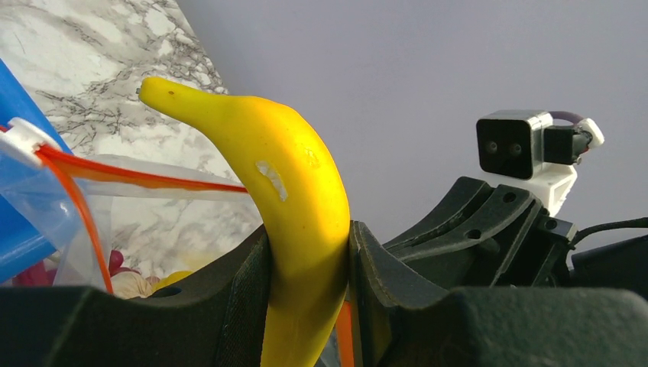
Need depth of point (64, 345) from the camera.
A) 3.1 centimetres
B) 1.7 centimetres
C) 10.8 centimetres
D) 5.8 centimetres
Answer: A
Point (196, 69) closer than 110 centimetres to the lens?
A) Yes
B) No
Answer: A
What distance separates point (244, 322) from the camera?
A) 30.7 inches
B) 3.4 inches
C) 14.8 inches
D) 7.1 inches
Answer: B
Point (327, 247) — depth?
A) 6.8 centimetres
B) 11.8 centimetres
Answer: B
